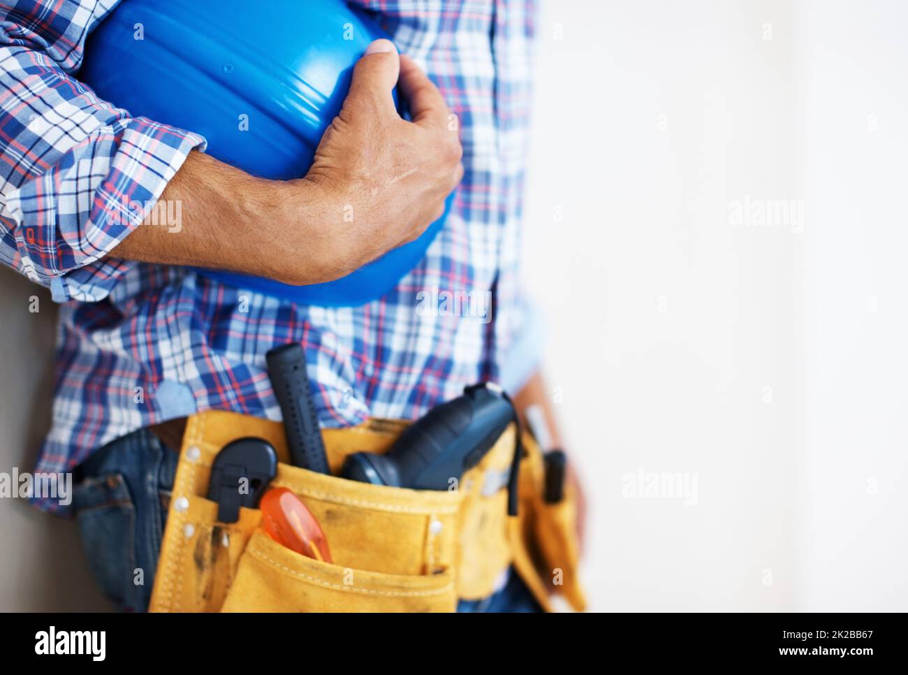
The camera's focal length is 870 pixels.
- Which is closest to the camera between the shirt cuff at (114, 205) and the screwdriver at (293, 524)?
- The shirt cuff
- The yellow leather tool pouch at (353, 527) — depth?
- 25.9 in
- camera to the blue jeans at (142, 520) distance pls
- 27.7 in
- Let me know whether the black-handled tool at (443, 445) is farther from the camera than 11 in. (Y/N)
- Y
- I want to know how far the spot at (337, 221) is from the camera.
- 22.9 in
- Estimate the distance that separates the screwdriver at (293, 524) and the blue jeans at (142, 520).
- 5.8 in
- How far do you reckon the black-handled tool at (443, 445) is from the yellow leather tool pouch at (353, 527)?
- 3.7 in
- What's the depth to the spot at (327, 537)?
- 26.0 in
